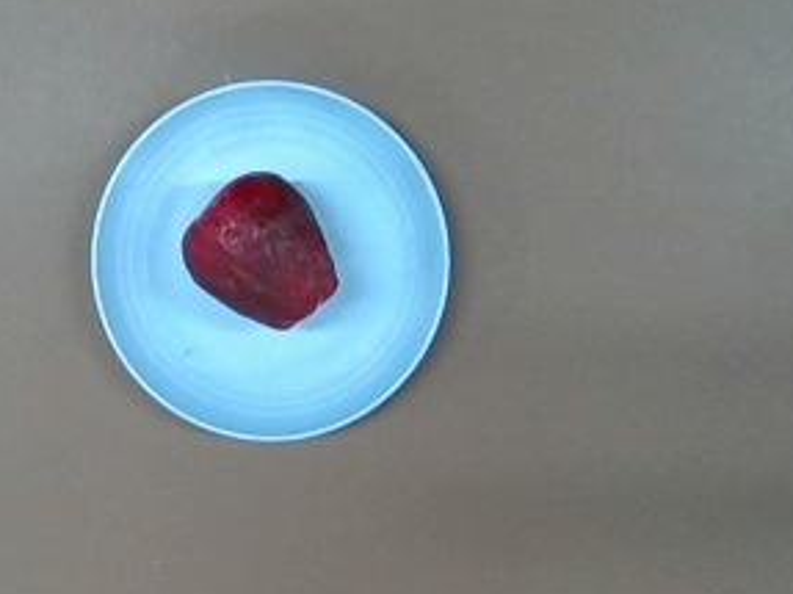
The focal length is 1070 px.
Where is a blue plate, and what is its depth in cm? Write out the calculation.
Location: (250, 382)
Edge pixels: (270, 81), (270, 440)
Size in pixels = 440 - 81 = 359 px
Actual size ≈ 19.9 cm
Distance from the camera = focal length * actual size / size in pixels = 1070 * 19.9 / 359 = 59.3 cm
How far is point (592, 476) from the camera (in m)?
0.625
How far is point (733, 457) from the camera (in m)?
0.618
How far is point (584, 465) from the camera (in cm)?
62.4
